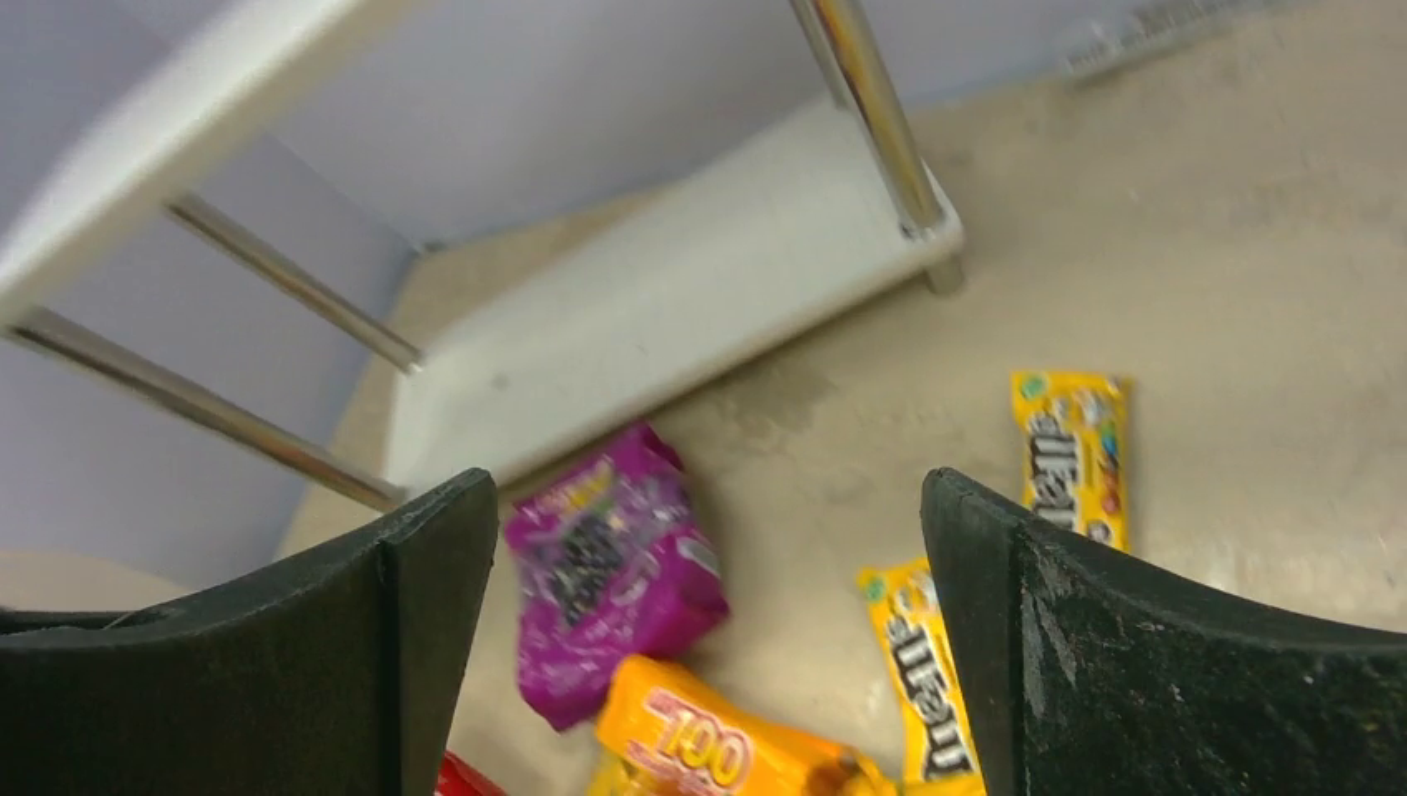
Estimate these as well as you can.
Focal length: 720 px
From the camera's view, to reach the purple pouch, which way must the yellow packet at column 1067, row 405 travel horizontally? left
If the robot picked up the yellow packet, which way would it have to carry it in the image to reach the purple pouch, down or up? down
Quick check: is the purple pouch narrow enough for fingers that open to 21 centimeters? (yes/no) Yes.
